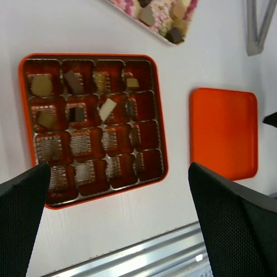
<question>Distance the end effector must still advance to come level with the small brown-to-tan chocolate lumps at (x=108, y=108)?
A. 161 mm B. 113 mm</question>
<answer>A</answer>
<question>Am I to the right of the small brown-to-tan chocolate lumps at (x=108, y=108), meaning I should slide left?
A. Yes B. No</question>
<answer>A</answer>
